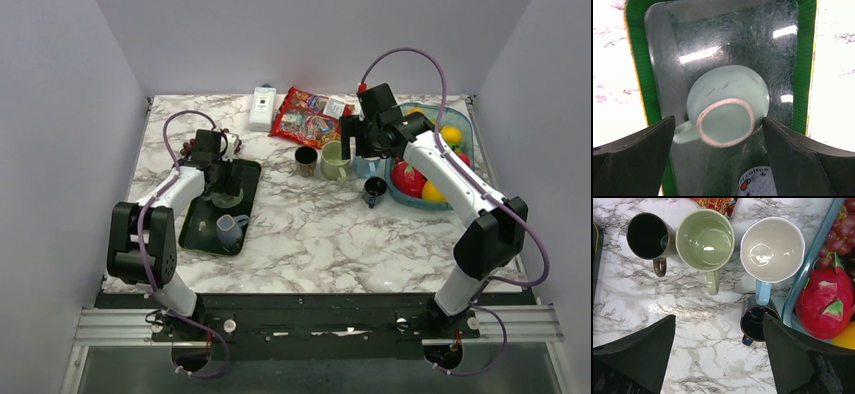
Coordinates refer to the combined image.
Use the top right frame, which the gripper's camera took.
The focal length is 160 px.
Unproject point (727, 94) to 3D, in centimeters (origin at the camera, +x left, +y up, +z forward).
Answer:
(-0.2, 0.4, 13.0)

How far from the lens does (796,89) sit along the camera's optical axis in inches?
7.08

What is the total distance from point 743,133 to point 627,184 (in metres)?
0.09

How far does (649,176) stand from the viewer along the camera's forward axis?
3.93 inches

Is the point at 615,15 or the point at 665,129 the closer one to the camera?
the point at 665,129

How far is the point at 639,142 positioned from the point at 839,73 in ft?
0.67

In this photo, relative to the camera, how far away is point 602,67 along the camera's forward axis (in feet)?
0.63

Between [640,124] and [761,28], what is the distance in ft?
0.63

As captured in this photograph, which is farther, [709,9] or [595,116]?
[595,116]

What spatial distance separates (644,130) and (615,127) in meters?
0.14

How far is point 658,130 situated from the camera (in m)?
0.11

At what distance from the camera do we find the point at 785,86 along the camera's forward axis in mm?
183

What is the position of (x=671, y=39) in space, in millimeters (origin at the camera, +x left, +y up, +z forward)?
(59, 66, 175)

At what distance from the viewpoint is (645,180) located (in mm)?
95

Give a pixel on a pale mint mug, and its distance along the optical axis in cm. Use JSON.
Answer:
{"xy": [726, 108], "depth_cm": 13.0}

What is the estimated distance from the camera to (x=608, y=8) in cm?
17.2

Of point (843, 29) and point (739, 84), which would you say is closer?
point (739, 84)

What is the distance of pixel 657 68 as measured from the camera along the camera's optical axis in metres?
0.19

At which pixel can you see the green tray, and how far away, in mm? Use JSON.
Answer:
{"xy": [635, 74], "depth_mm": 169}
